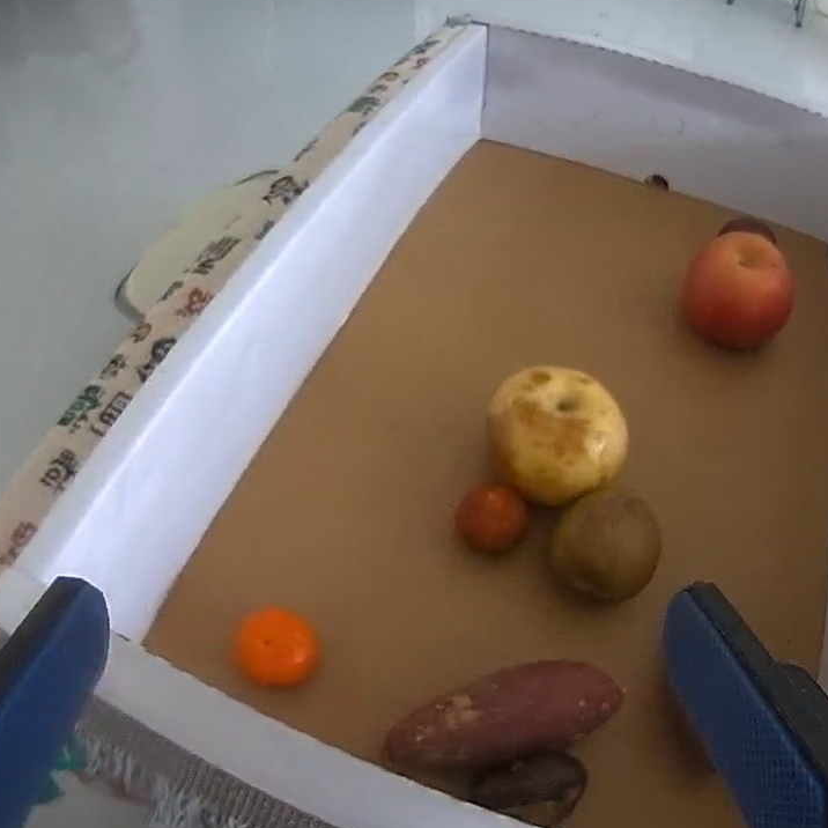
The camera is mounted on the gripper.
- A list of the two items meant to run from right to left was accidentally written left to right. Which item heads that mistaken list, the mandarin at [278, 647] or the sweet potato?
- the mandarin
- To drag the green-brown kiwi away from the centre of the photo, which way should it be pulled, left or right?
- right
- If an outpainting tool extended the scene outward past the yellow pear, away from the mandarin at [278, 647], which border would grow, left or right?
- right
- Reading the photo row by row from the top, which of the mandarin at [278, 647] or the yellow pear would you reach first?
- the yellow pear
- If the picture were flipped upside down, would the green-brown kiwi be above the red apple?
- yes
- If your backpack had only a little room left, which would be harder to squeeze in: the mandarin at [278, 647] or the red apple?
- the red apple
